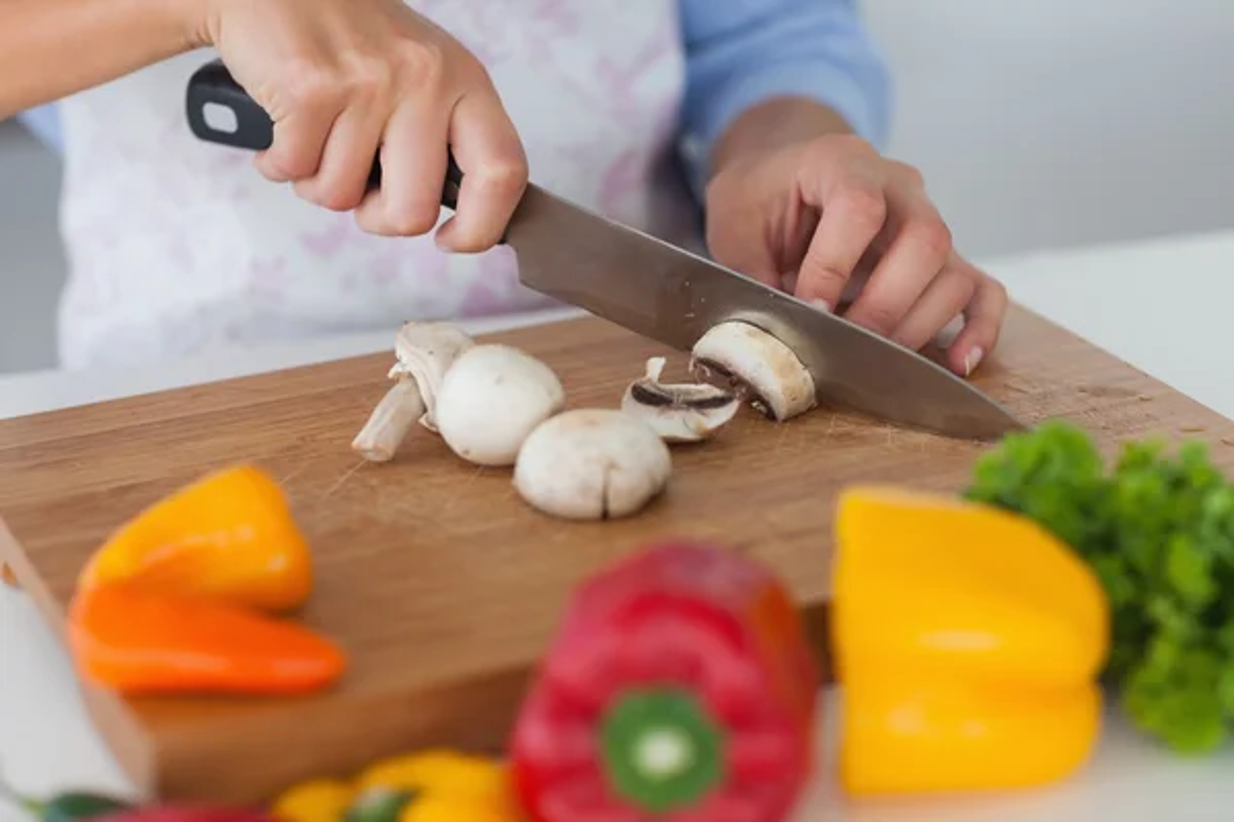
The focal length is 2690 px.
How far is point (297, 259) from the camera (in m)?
1.119
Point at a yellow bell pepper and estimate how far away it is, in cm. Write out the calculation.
Pixel: (959, 648)
Endpoints: (889, 488), (1021, 783)
Apparent span = √((1021 − 889)² + (783 − 488)²) = 323 px
True span ≈ 8.6 cm
Distance from the camera = focal length × true span ÷ apparent span = 2690 × 8.6 ÷ 323 = 71.6 cm
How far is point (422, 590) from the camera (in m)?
0.801
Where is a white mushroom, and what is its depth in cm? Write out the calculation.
Pixel: (593, 465)
Endpoints: (515, 471), (671, 459)
Apparent span = √((671 − 515)² + (471 − 459)²) = 156 px
True span ≈ 4.9 cm
Distance from the camera = focal length × true span ÷ apparent span = 2690 × 4.9 ÷ 156 = 84.5 cm
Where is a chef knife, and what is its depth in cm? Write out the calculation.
Pixel: (673, 288)
Endpoints: (192, 97), (1012, 430)
Apparent span = √((1012 − 192)² + (430 − 97)²) = 885 px
True span ≈ 31.1 cm
Distance from the camera = focal length × true span ÷ apparent span = 2690 × 31.1 ÷ 885 = 94.5 cm
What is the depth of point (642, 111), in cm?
115.2
